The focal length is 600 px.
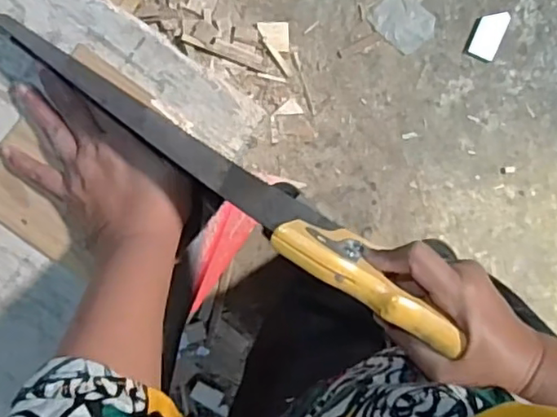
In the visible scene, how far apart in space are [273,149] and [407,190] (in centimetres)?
28.0

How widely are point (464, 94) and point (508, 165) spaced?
0.555 ft

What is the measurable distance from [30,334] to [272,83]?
0.752m

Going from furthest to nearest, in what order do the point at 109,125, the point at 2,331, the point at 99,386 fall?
the point at 2,331 > the point at 109,125 > the point at 99,386

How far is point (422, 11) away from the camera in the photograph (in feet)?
3.625

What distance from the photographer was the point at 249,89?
3.772 feet

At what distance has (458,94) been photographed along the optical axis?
112.6 cm

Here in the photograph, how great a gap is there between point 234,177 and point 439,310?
20.0 centimetres

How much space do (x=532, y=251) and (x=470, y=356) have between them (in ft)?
2.902

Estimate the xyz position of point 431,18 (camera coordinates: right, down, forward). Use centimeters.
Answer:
(30.1, -37.4, 110.5)

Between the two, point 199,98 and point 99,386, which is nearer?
point 99,386

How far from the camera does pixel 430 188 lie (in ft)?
3.839

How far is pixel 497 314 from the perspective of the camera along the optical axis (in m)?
0.394

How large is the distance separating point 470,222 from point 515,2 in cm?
44.6

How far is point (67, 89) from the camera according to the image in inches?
18.47

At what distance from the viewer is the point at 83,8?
47.3 cm

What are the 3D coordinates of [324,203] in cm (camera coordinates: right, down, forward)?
(9.8, -1.5, 119.9)

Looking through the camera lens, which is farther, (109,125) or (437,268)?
(109,125)

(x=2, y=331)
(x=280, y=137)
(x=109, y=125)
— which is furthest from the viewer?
(x=280, y=137)

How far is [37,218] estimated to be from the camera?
49.1 centimetres

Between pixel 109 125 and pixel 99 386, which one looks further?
pixel 109 125

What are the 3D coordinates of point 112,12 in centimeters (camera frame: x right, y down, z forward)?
(-13.0, -15.7, 47.3)

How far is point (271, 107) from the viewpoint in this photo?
1165 mm
